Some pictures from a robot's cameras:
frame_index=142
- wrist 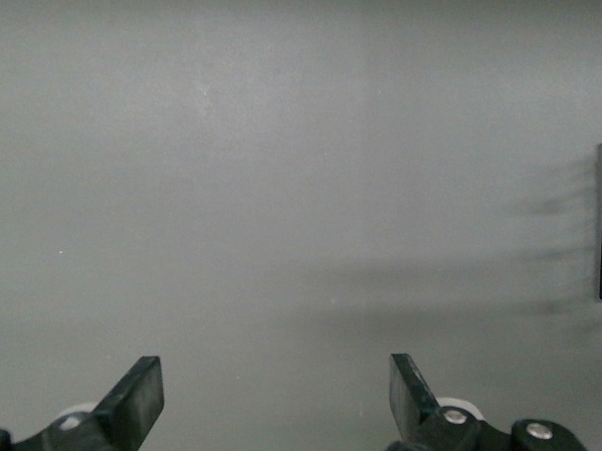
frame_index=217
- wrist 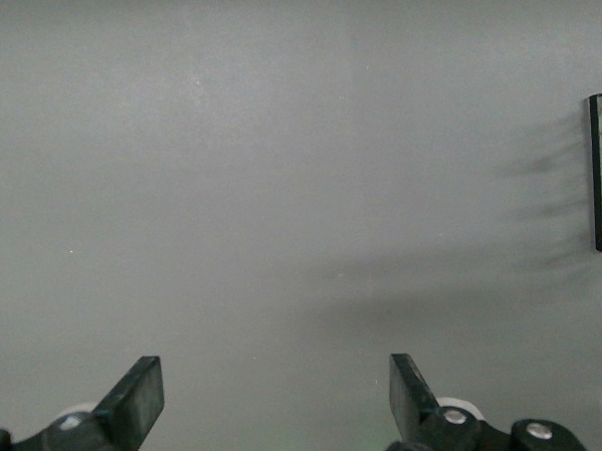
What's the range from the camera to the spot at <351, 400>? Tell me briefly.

Close to 60.6 centimeters.

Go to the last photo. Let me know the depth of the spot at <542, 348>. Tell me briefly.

About 59.6 centimeters from the camera.

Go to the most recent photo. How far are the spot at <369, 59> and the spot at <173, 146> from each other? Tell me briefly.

I get 29.2 centimeters.

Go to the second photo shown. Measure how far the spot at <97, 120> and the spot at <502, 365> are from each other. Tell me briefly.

Roughly 69.8 centimeters.

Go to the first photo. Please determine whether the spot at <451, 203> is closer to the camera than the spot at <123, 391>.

No

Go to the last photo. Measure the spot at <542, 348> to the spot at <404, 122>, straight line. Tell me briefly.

Best guess: 41.0 centimeters.

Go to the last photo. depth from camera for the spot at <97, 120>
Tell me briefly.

Approximately 53.4 centimeters.

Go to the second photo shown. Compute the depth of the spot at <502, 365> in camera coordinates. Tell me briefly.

Around 59.9 centimeters.

